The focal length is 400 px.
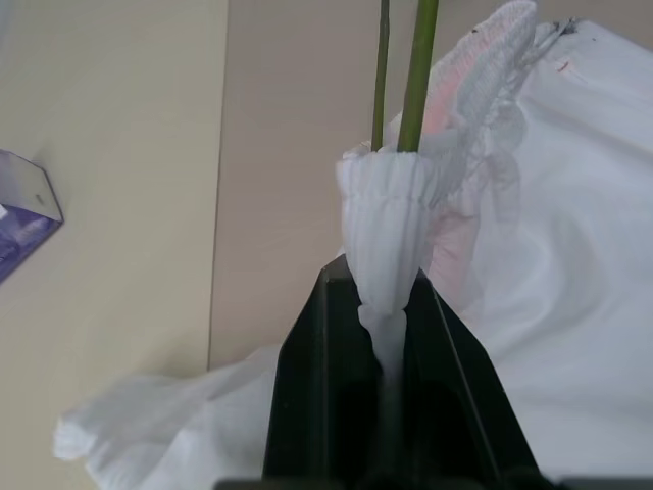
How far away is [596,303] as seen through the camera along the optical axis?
0.656 ft

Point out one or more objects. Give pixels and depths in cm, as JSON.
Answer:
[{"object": "fabric", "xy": [392, 231], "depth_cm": 6.3}]

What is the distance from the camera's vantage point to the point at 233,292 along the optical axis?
10.76 inches

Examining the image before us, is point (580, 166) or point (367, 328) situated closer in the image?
point (367, 328)

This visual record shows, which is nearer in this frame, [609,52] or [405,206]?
[405,206]

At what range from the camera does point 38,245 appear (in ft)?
1.25

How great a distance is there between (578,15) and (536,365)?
0.23m

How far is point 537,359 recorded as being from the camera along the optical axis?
0.658 feet

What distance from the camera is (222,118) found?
1.100ft

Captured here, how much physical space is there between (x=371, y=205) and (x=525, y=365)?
179 mm

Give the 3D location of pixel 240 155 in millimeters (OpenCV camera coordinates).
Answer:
(-66, -72, 313)

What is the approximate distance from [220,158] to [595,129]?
256 millimetres

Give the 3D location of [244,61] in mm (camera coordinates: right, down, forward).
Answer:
(-70, -164, 350)

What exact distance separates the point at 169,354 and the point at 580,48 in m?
0.33

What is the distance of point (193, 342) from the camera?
0.27m

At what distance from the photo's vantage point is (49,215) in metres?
0.37

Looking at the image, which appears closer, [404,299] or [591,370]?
[404,299]

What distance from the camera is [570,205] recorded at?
0.716ft
